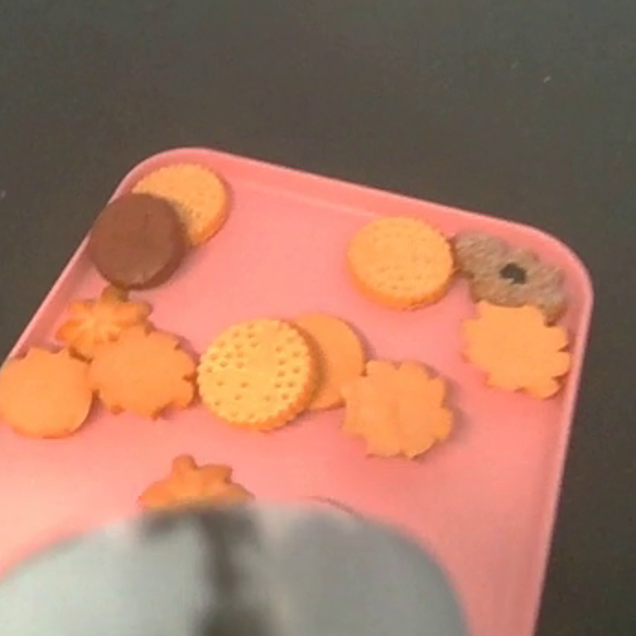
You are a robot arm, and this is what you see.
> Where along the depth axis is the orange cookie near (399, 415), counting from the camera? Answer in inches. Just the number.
12.0
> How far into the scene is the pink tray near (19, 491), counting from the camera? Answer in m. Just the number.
0.313
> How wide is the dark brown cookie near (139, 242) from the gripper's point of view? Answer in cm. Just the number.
4.4
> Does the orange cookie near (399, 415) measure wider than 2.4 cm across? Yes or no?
yes
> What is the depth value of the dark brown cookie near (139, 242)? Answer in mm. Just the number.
358
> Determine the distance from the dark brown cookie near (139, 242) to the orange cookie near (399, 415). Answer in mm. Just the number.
134
